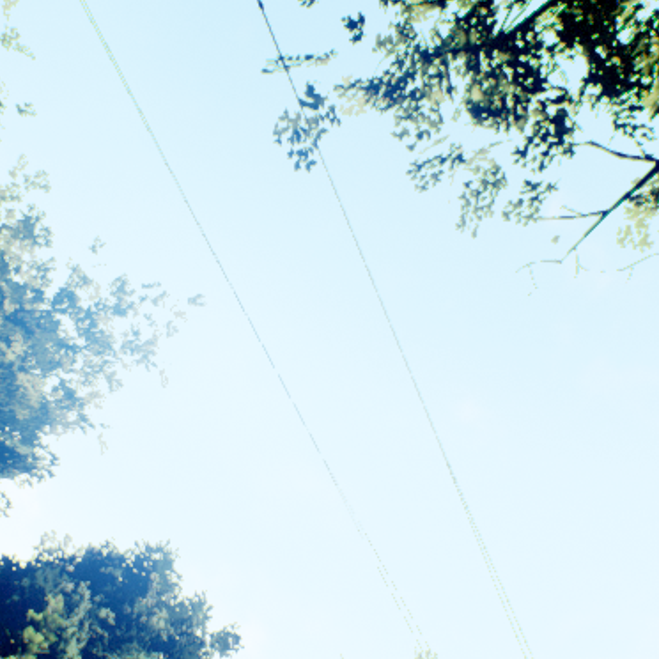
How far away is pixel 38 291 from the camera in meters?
22.3

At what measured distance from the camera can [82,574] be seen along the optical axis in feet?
199

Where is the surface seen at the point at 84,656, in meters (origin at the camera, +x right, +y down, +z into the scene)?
(-26.02, 34.70, 53.07)

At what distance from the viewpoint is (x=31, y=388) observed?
18870mm

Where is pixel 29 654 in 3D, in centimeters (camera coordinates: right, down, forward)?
(-2794, 3028, 4587)

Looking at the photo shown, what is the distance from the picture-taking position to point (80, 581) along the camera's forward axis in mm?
58749

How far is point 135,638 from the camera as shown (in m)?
56.9

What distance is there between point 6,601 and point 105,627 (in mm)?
11159

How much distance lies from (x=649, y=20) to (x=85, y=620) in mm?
64074

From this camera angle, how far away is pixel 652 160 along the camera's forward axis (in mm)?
10902

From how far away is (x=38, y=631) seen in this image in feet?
153

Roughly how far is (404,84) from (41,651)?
56829 millimetres

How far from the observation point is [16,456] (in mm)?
50309

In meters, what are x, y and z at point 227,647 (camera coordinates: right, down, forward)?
(-12.37, 38.34, 62.78)

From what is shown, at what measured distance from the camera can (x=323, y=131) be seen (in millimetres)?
8679
